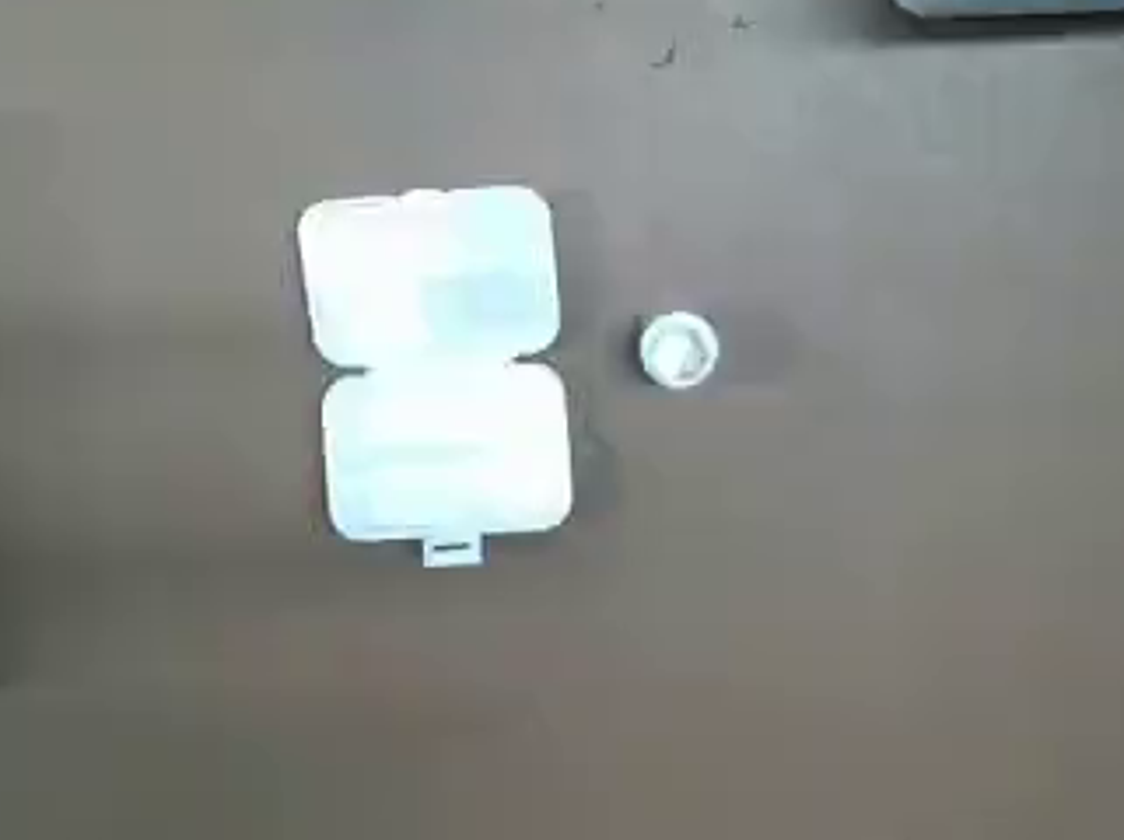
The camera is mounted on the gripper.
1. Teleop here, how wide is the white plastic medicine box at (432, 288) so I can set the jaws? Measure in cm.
10cm
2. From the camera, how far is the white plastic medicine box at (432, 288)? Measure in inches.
23in
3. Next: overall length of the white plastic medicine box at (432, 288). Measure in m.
0.16m
